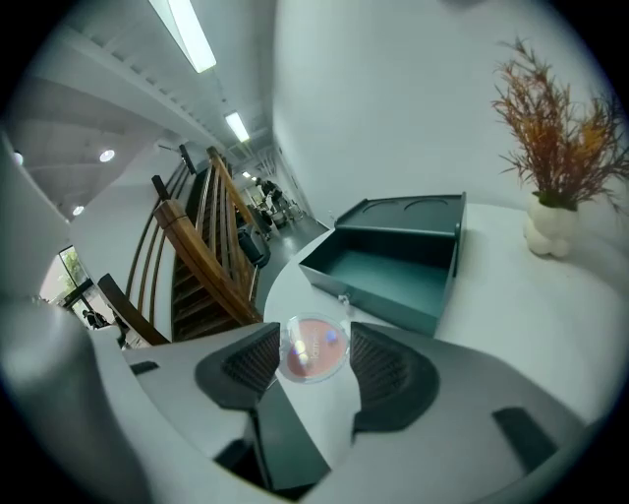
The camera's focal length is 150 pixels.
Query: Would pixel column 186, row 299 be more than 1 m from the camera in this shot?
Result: yes
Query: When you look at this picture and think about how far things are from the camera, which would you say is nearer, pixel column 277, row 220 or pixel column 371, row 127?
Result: pixel column 371, row 127
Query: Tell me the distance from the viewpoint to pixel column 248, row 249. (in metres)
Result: 2.23 m
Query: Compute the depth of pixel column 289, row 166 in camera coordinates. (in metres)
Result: 2.91 m
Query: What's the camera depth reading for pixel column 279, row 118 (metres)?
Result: 1.65 m
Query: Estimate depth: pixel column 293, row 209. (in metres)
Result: 4.26 m
